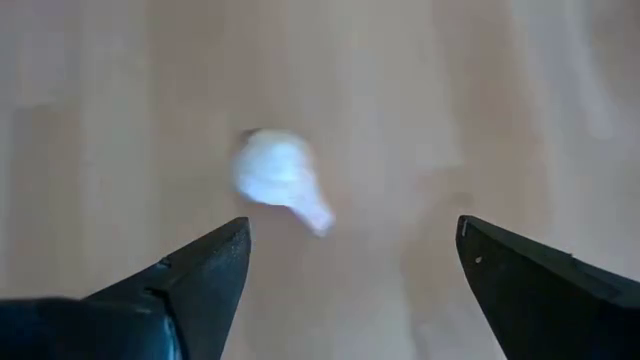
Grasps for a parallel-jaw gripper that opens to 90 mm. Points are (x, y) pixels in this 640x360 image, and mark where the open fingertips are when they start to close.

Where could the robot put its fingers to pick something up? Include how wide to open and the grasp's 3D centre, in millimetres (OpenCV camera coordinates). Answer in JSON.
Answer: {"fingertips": [[270, 229], [315, 138]], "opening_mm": 58, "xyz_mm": [-14, 3, 187]}

